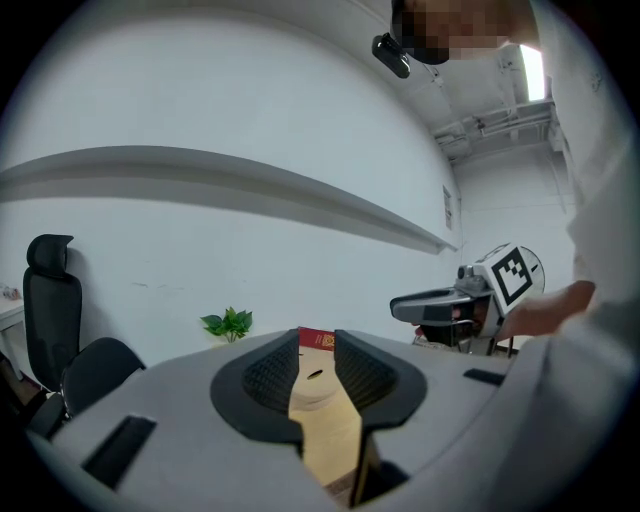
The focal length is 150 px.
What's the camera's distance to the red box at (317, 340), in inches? Estimated at 25.2 in.
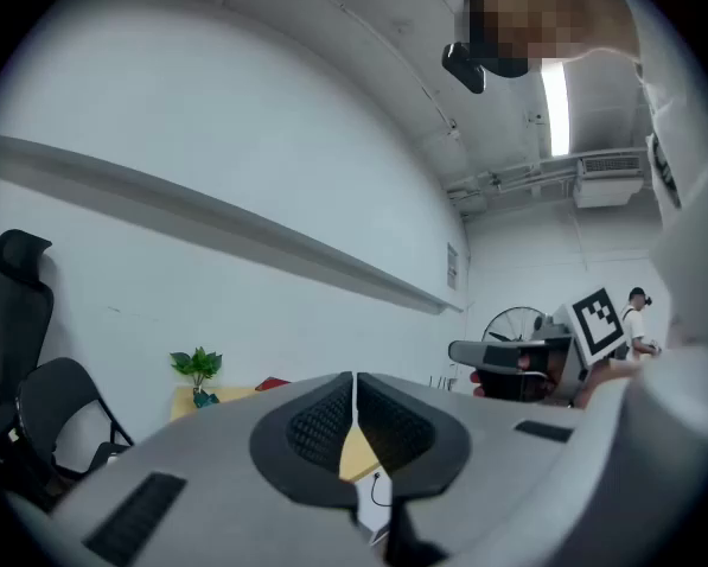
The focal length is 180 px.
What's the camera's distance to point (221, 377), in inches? Estimated at 25.3 in.
